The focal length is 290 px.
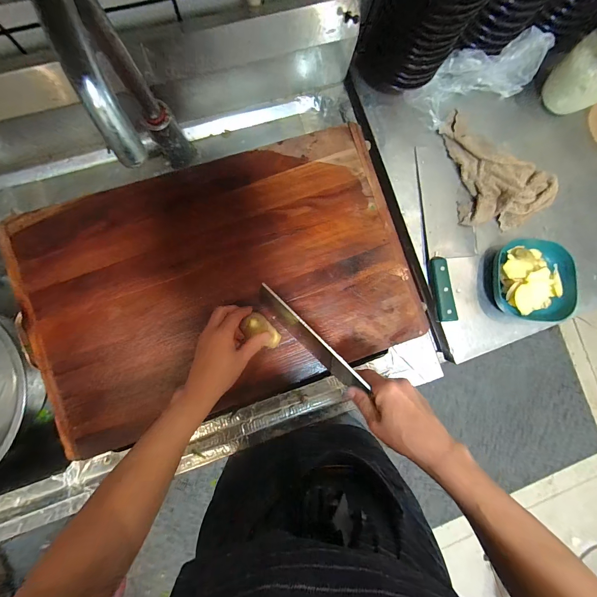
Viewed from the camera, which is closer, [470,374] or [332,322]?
[332,322]

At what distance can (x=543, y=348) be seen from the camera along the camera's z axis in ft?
4.585

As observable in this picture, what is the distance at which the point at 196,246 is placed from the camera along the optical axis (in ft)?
1.569

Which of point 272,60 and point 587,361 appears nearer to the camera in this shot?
point 272,60

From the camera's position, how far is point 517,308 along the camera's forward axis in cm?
50.4

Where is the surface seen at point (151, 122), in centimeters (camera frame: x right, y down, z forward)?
(-20.0, -23.9, 39.8)

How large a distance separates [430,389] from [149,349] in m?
1.289

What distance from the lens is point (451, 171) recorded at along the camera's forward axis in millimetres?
526

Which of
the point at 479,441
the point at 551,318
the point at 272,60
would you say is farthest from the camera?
the point at 479,441

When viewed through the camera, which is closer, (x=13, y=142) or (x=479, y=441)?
(x=13, y=142)

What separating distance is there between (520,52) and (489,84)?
54 millimetres

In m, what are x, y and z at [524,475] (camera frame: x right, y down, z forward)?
(1.071, 0.841, 1.390)

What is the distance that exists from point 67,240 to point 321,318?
0.418 m

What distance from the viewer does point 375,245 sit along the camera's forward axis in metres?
0.496

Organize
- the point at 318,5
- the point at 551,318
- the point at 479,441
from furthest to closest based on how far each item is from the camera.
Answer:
the point at 479,441, the point at 551,318, the point at 318,5

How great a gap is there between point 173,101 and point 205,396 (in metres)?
0.466

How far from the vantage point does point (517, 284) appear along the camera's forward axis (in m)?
0.490

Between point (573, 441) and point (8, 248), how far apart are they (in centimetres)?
218.0

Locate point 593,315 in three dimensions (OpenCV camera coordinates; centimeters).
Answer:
(146.1, 8.4, 144.9)

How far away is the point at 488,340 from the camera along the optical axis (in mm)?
527

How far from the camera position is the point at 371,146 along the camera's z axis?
519 mm

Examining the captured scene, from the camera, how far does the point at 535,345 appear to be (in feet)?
4.529

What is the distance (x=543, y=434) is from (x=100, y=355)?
73.75 inches
